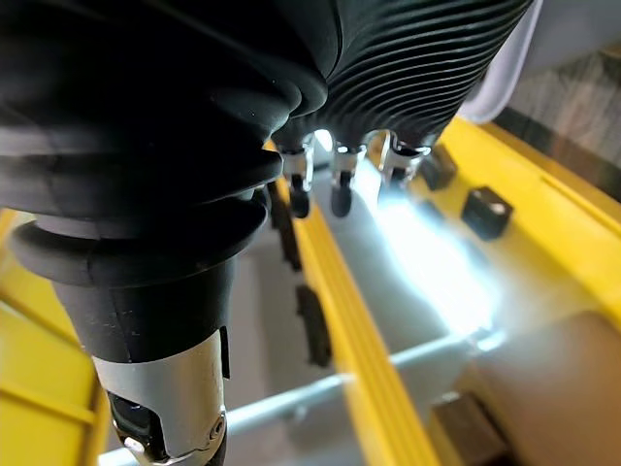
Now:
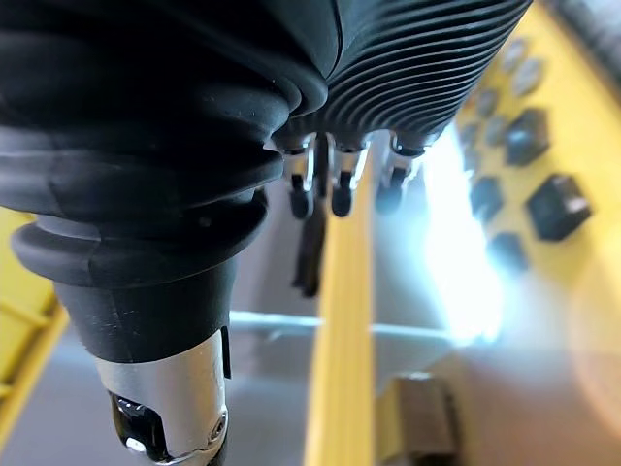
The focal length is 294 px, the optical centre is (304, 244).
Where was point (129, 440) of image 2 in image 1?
on the gripper
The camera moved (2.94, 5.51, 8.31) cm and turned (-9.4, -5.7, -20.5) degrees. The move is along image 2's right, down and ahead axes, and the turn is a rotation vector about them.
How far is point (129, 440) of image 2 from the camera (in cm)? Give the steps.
Match in image 1: it moves with the camera, so can't triangulate
Depth ≈ 8.1 cm
